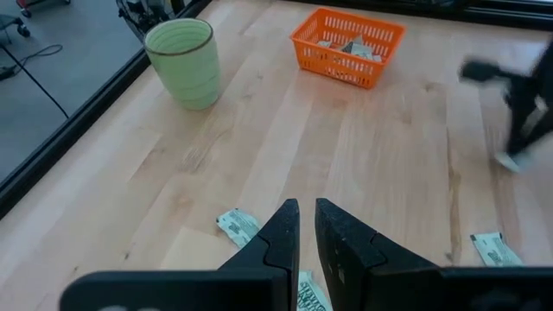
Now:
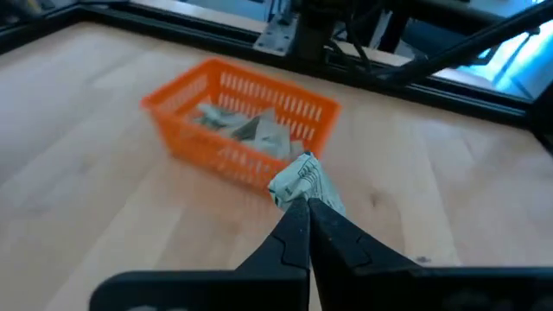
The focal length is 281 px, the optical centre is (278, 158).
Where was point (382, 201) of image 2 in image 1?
[433, 88]
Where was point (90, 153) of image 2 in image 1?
[259, 71]
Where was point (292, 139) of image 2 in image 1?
[373, 55]
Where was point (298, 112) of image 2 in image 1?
[377, 37]
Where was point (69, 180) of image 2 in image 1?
[254, 83]
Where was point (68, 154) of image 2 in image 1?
[248, 72]
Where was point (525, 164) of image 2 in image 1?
out of view
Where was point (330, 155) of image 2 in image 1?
[398, 64]
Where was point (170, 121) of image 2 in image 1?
[305, 44]
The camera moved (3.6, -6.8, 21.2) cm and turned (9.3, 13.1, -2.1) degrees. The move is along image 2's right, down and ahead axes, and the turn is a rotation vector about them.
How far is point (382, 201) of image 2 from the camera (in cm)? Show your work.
Same point in image 1: (433, 88)
Lens distortion: small
Without the rotation = (433, 88) rotated by (-9.3, -13.1, 2.1) degrees = (356, 143)
Shift in y = 143 - 201 = -58 px
Pixels from centre = 143 - 158 = -15 px
Depth = (focal length · move down - pixels from centre · move ahead) / shift = (281 · (-6.8) - (-15) · 21.2) / (-58) = (-1910.8 - (-318)) / (-58) = -1592.8 / (-58) = 27.5 cm
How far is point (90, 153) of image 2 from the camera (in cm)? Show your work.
Same point in image 1: (259, 71)
Lens distortion: small
Without the rotation = (259, 71) rotated by (-9.3, -13.1, 2.1) degrees = (197, 115)
Shift in x = 197 - 90 = 107 px
Pixels from centre = 197 - 278 = -81 px
Depth = (focal length · move right - pixels from centre · move ahead) / shift = (281 · 3.6 - (-81) · 21.2) / 107 = (1011.6 - (-1717.2)) / 107 = 2728.8 / 107 = 25.5 cm
